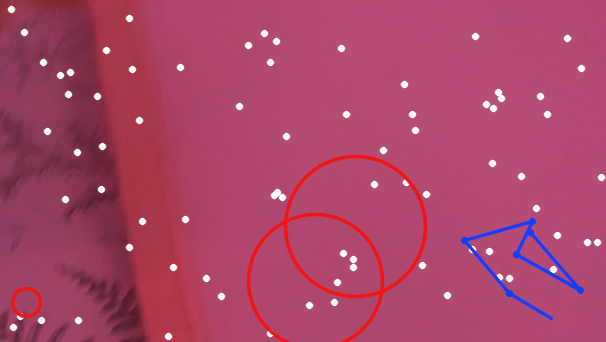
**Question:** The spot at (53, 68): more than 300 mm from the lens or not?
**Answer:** No.

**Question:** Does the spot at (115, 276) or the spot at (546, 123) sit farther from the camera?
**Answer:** spot at (546, 123)

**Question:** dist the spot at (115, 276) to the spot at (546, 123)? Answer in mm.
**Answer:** 196

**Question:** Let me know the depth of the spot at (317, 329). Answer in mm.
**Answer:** 233

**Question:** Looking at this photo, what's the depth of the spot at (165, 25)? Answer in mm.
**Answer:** 258

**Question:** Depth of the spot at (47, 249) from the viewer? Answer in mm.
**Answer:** 217

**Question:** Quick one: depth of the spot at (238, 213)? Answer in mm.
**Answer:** 240

